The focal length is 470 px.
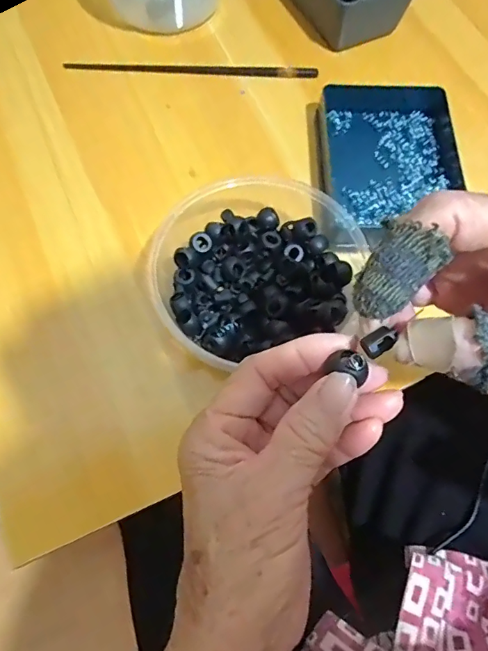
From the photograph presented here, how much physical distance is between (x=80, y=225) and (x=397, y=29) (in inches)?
14.53

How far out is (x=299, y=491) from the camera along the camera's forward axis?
17.9 centimetres

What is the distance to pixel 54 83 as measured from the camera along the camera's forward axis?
0.436 m

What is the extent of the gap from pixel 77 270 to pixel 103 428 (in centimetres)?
12.7

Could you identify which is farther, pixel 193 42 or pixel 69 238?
pixel 193 42

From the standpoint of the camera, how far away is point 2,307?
0.349 meters

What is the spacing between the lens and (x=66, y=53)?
0.450 metres

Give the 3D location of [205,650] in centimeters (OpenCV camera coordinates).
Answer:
(-1.4, 11.8, 17.1)

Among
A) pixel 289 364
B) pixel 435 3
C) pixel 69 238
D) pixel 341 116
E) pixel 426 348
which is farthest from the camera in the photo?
pixel 435 3

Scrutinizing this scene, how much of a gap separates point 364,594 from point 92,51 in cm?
56.4

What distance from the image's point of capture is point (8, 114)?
42.4 centimetres

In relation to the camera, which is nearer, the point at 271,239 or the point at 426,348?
the point at 426,348

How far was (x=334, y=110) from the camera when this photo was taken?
42.2cm

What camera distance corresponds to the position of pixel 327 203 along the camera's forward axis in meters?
0.329

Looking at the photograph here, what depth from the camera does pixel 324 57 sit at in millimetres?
454

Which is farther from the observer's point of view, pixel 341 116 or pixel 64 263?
pixel 341 116

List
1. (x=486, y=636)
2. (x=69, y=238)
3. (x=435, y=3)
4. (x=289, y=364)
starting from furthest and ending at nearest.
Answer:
(x=435, y=3) → (x=69, y=238) → (x=486, y=636) → (x=289, y=364)

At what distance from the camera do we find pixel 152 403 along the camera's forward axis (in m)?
0.326

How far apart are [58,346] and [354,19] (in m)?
0.395

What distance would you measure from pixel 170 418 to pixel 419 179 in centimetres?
27.9

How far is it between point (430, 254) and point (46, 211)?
32.0 cm

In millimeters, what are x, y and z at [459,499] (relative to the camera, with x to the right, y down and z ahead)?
(173, 140, 380)

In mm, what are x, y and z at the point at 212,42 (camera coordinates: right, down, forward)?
(-31, -277, 462)
